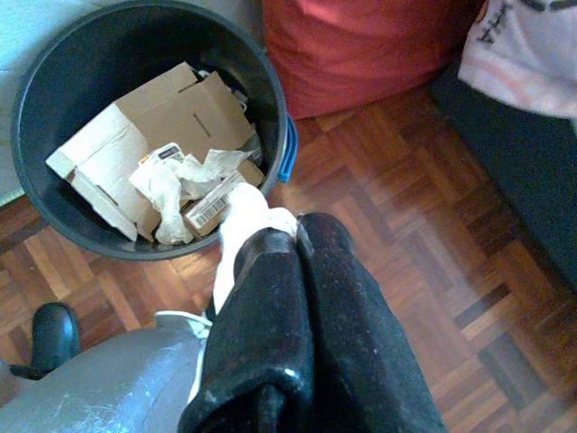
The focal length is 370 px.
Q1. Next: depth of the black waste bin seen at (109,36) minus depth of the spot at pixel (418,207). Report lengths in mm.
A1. -256 millimeters

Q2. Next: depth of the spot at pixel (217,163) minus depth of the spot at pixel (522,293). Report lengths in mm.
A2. -165 millimeters

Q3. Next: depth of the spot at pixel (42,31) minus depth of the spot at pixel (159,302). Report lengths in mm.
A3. -238 millimeters

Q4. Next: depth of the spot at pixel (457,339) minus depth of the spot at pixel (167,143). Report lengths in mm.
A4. 146 millimeters

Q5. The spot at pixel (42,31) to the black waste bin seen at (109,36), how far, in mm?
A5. 69 millimeters

